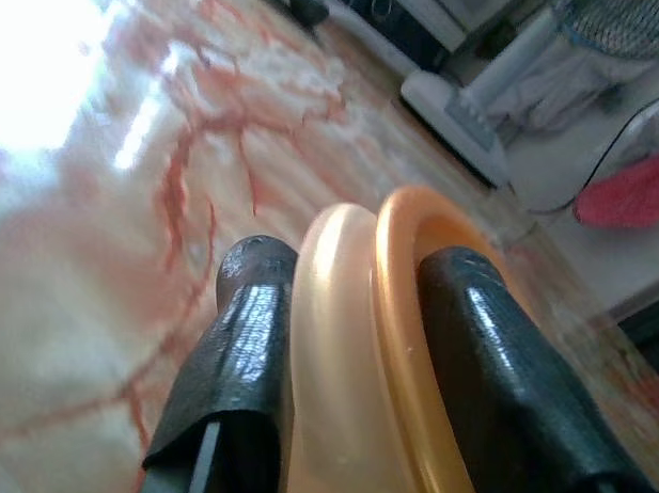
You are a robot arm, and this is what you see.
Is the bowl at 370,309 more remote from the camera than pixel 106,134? Nope.
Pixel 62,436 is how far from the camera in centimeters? It's about 10.0 centimetres away.
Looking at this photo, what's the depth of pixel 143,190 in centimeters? The depth is 17.3 centimetres.
